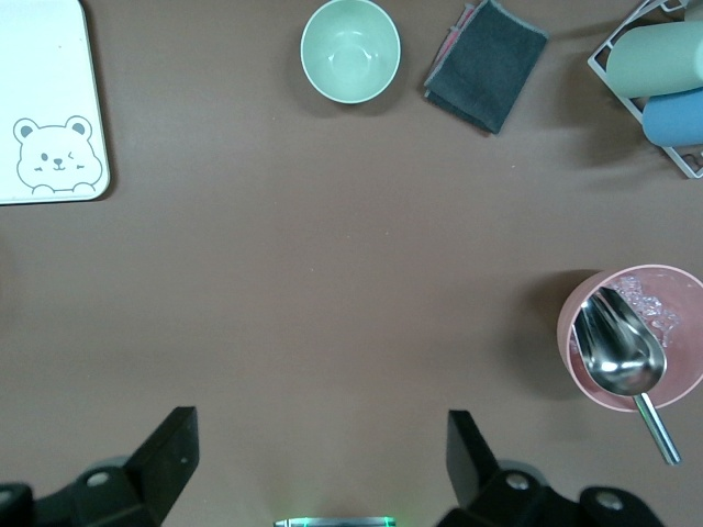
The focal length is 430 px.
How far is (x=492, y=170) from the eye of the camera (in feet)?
1.923

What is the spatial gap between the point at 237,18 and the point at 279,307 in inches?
15.45

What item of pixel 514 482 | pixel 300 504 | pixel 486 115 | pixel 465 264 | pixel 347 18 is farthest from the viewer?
pixel 300 504

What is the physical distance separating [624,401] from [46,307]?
2.711ft

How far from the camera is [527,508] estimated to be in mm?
94

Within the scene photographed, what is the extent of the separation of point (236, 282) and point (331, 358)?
0.581 feet

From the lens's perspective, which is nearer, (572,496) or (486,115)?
(486,115)

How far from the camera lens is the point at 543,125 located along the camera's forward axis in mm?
576

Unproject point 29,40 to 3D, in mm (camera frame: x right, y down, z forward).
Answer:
(-421, -292, 547)

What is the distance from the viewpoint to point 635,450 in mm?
664

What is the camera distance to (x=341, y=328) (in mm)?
623

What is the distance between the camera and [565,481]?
67.1cm

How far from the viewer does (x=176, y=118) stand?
569mm

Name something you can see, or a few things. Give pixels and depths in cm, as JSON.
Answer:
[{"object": "pink bowl", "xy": [683, 351], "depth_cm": 57.0}]

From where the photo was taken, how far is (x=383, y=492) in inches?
26.39

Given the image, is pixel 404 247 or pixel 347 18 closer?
pixel 347 18

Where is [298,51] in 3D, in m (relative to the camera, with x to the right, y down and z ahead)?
(-0.074, -0.282, 0.556)

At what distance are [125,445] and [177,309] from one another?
23.9 centimetres
